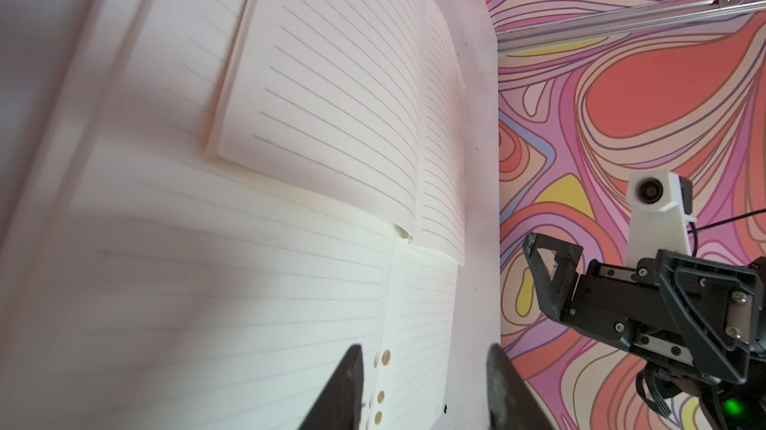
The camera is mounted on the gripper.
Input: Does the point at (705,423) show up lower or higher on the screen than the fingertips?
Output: Lower.
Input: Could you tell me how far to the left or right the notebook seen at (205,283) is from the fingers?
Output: 2.6 in to the left.
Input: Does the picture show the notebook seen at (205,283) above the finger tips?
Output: Yes.
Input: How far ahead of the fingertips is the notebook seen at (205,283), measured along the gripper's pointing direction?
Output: Around 0.5 in.
